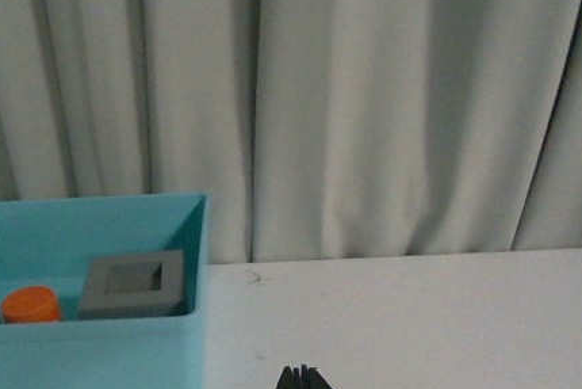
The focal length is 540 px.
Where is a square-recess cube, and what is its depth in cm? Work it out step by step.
Position in the image: (127, 285)
Edges: (84, 287), (183, 282)
Span in the image = sqrt((183 - 84)^2 + (287 - 282)^2) = 99 px
Actual span ≈ 8.7 cm
Depth = focal length * actual span / span in the image = 540 * 8.7 / 99 = 47.5 cm
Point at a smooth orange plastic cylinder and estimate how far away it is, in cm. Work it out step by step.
Position in the image: (27, 305)
Edges: (1, 306), (57, 303)
Span in the image = sqrt((57 - 1)^2 + (306 - 303)^2) = 56 px
Actual span ≈ 4.7 cm
Depth = focal length * actual span / span in the image = 540 * 4.7 / 56 = 45.3 cm
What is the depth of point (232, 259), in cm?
66.9
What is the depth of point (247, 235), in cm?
65.4
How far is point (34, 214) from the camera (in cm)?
60.7
